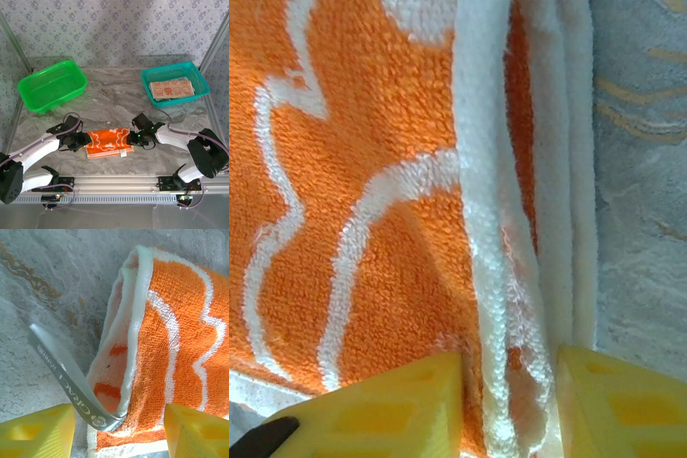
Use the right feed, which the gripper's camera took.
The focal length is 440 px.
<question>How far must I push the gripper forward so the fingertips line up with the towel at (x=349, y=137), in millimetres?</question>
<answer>approx. 15 mm</answer>
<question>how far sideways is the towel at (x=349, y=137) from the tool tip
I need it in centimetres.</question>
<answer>3.2 cm to the left</answer>
